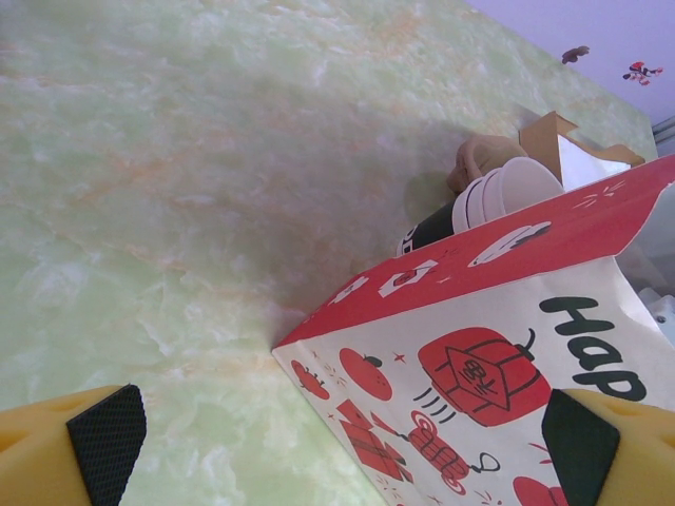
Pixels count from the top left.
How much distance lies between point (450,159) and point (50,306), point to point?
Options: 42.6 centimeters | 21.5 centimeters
42.6 centimeters
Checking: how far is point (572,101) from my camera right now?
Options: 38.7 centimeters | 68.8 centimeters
68.8 centimeters
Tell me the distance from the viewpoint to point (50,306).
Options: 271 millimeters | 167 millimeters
271 millimeters
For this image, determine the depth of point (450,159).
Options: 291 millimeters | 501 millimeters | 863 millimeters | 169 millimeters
501 millimeters
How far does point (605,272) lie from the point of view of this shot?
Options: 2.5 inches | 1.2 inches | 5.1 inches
5.1 inches
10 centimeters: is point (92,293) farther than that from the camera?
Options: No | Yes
Yes
